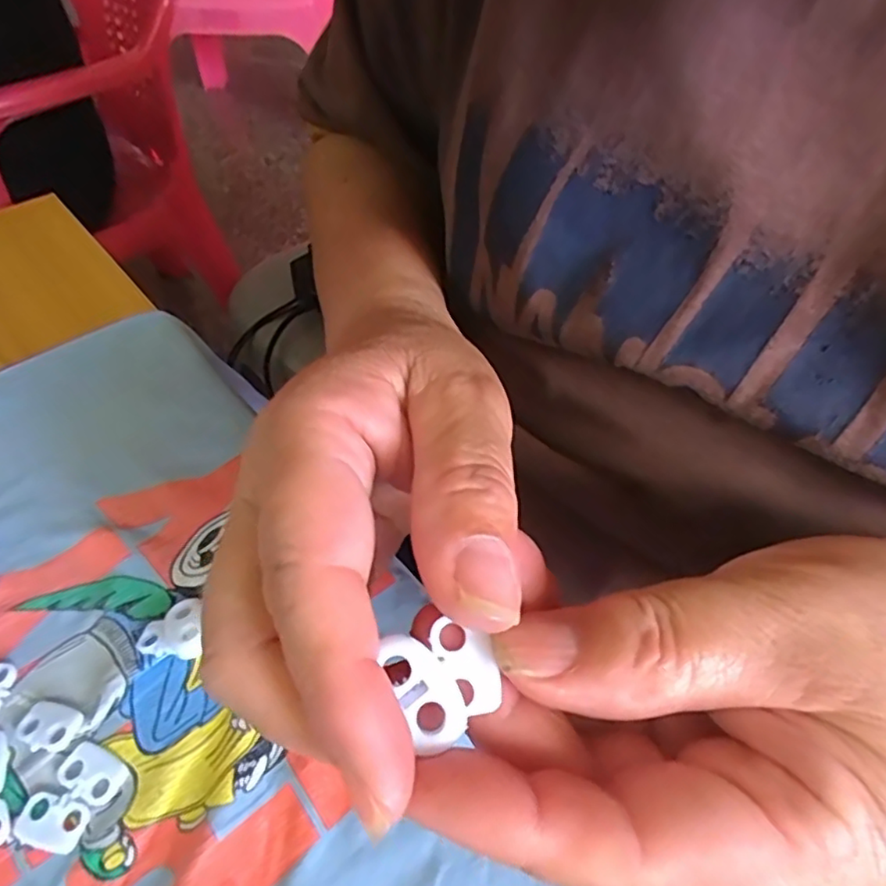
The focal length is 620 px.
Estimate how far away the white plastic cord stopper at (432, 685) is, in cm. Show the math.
Edges: (394, 634), (442, 752)
Real size: about 2.4 cm
Size in pixels = sqrt((442 - 394)^2 + (752 - 634)^2) = 127 px
Depth = focal length * real size / size in pixels = 620 * 2.4 / 127 = 11.7 cm
